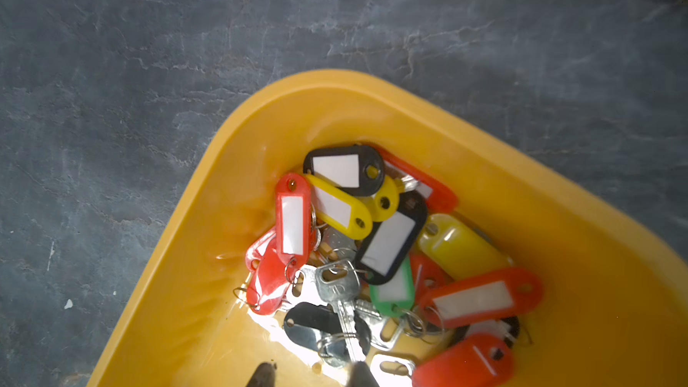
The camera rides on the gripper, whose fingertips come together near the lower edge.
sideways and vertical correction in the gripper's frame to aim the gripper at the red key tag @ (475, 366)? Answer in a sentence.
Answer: To line the gripper up with the red key tag @ (475, 366) in its own frame, it should move 7.6 cm to the right and 2.3 cm down.
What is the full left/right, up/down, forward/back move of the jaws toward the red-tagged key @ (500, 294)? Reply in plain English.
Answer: Looks like 8.0 cm to the right, 1.2 cm up and 2.5 cm forward.
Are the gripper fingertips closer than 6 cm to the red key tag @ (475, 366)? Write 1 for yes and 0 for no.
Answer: 0
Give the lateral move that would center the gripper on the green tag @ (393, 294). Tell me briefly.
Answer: Probably 4.0 cm to the right.
